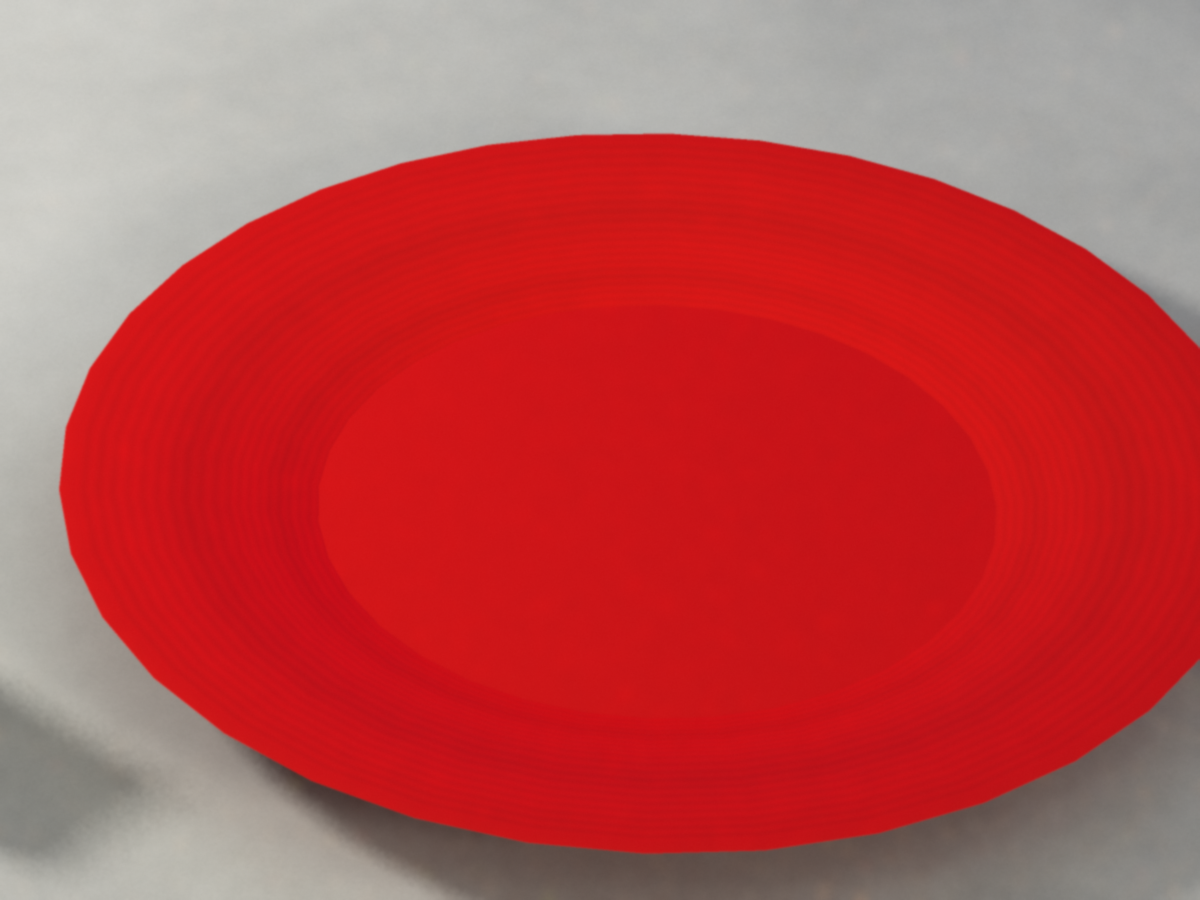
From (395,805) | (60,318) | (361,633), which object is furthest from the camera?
(60,318)

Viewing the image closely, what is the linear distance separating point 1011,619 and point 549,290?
0.15m

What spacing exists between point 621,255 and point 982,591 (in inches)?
5.28

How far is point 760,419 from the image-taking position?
0.76 metres

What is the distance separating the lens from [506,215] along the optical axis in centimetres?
80.8

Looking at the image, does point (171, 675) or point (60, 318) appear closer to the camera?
point (171, 675)

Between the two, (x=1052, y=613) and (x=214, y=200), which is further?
(x=214, y=200)

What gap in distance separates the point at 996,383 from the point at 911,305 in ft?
0.10

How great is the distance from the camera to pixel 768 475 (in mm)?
745

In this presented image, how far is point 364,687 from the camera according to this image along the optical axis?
679 mm

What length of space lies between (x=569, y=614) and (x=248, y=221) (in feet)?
0.54

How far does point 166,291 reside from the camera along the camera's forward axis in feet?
2.54

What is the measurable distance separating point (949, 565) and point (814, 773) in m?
0.08

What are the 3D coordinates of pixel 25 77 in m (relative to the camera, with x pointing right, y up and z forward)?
(-0.140, 0.091, 0.877)

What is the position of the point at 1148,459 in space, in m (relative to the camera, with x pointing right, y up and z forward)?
(0.113, -0.002, 0.736)

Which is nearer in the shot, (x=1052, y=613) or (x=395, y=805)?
(x=395, y=805)

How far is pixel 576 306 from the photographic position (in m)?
0.79

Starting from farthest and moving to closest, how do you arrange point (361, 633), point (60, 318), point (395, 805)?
point (60, 318) → point (361, 633) → point (395, 805)

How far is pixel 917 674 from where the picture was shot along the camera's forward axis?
69.1 centimetres

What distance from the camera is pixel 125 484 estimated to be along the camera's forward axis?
72.2 centimetres

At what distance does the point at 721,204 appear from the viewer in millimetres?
812

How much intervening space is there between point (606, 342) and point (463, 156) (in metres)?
0.07

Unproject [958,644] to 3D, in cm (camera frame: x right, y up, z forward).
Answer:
(7.0, -3.8, 69.8)
